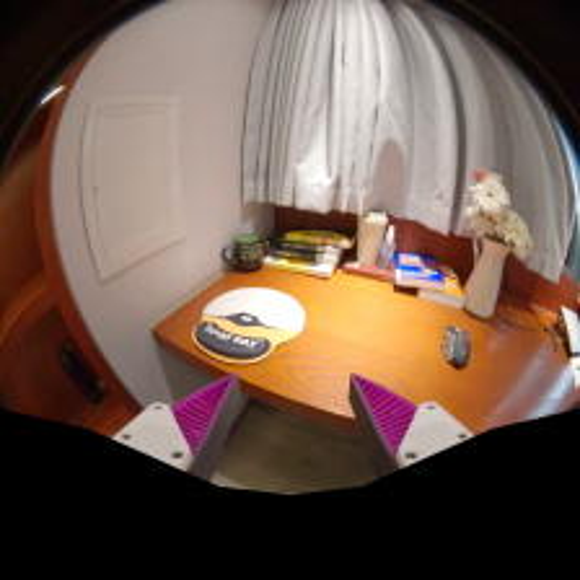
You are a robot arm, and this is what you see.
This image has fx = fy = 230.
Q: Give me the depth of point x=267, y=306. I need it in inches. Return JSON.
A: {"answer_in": 20.6}
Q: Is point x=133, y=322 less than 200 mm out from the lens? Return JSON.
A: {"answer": false}
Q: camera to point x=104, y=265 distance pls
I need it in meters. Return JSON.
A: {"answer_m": 0.313}
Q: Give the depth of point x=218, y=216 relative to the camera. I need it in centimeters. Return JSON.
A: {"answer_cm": 59.1}
